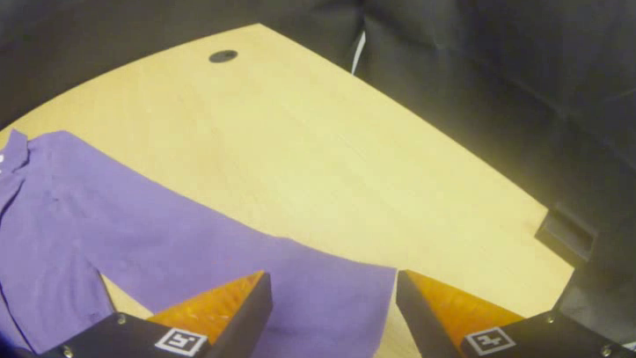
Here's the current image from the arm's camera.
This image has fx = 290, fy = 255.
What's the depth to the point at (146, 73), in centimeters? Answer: 41.4 centimeters
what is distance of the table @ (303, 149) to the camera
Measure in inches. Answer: 11.8 inches
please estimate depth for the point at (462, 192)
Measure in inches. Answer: 10.3 inches
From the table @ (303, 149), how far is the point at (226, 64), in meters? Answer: 0.260 meters
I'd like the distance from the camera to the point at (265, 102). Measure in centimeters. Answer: 35.4 centimeters
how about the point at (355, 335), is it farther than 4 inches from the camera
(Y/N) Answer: Y
